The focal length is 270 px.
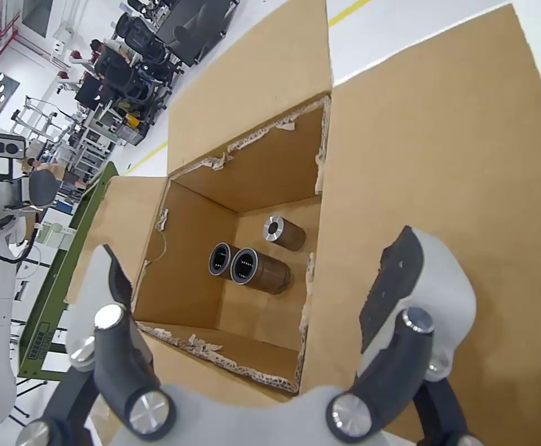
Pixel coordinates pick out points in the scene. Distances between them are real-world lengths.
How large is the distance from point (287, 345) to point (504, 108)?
0.321 m

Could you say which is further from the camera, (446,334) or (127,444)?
(446,334)

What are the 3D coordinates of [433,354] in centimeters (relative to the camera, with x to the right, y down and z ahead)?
(4.6, 3.7, 7.4)

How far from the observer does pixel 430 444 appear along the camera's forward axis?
0.068 m

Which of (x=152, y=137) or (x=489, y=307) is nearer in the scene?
(x=489, y=307)

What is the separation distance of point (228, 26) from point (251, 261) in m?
3.733

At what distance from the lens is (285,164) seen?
0.336 metres

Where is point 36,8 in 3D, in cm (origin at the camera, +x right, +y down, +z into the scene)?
(-472.1, -434.6, 482.0)

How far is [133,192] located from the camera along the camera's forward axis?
1.413ft

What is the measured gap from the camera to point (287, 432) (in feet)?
0.172

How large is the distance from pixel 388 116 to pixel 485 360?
14.1 centimetres

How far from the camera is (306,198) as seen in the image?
410 millimetres

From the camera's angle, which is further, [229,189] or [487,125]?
[229,189]

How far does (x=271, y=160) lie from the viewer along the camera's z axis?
1.085 ft

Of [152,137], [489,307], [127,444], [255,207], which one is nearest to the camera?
[127,444]

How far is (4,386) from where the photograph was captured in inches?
16.03

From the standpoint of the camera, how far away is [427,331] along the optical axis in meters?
0.069

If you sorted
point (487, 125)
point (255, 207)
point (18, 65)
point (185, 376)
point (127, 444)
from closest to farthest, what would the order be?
point (127, 444) < point (487, 125) < point (185, 376) < point (255, 207) < point (18, 65)

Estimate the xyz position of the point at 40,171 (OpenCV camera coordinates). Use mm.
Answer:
(-349, -79, 380)

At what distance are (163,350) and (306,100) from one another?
276 mm

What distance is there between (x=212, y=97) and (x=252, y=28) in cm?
9.3

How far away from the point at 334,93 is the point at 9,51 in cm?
808.9

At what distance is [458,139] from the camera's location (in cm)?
13.6
